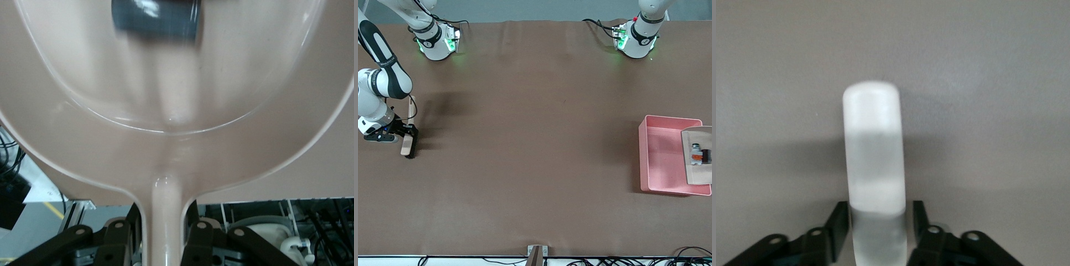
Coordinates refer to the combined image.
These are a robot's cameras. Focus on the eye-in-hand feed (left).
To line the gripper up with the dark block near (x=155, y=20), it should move 0.3 inches left and 5.8 inches up.
